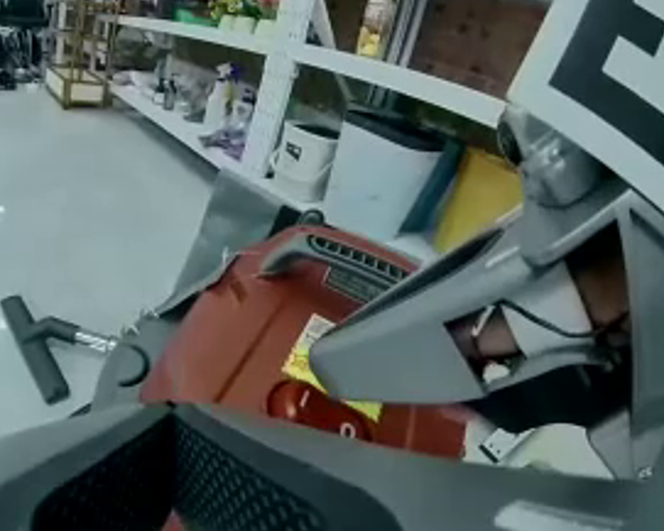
Prompt: At which pixel can you see the vacuum cleaner, and how far away, in mm?
Response: (253, 334), 215 millimetres

Prompt: depth of the surface at (18, 59)
Tell me briefly.
Response: Estimated at 1882 millimetres.

Prompt: Is the distance from the camera to the surface at (327, 346) greater than the distance to the surface at (18, 209)? Answer yes or no.
Response: No

